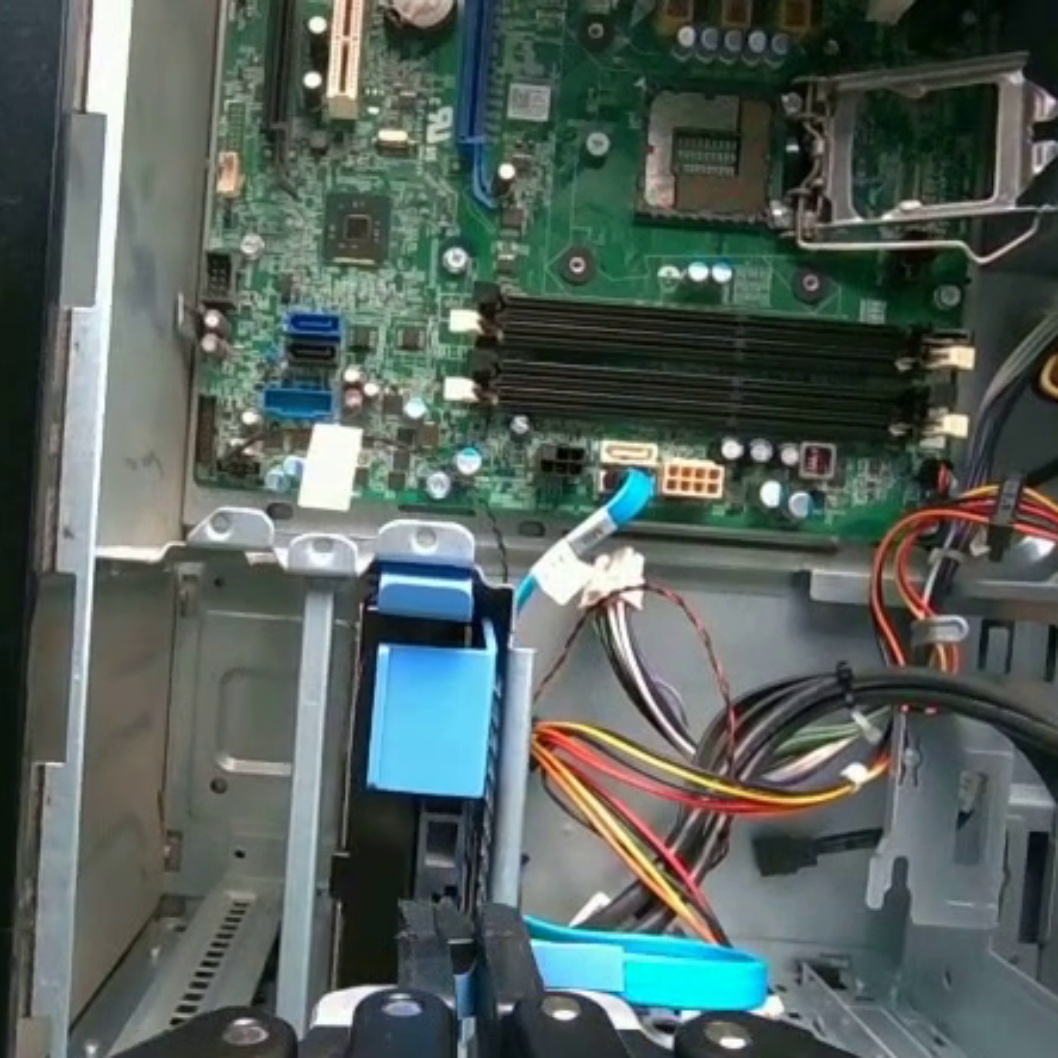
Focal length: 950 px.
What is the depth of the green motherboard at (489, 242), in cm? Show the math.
Real size ≈ 24.3 cm
Opposite edges: (208, 224), (966, 275)
Size in the image = √((966 − 208)² + (275 − 224)²) = 760 px
Depth = focal length × real size / size in the image = 950 × 24.3 / 760 = 30.4 cm
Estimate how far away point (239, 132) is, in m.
0.30
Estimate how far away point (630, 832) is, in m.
0.26
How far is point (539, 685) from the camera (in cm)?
31.6
